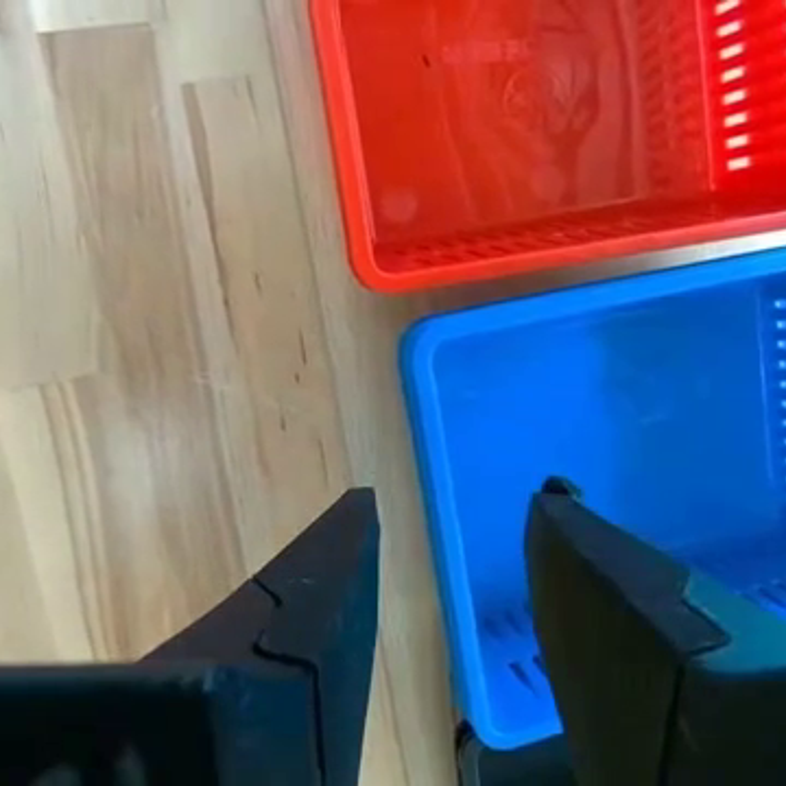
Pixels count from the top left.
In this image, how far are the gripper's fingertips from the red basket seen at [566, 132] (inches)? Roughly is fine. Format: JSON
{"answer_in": 9}

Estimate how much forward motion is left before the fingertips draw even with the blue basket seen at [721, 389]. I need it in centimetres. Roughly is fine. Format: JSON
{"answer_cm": 20}

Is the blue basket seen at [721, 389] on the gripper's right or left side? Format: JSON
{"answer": "right"}

